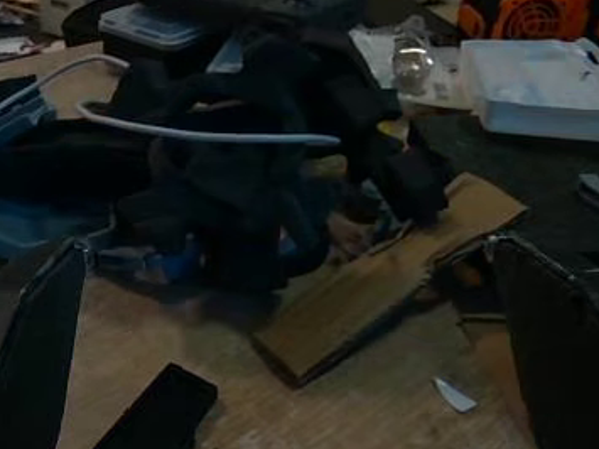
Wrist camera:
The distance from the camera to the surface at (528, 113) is 415 mm.
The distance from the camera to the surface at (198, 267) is 348 mm.
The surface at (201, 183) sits 296 mm from the camera.
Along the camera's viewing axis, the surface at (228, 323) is 334 mm out.
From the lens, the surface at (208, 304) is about 343 mm away.
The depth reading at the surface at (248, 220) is 301 mm.
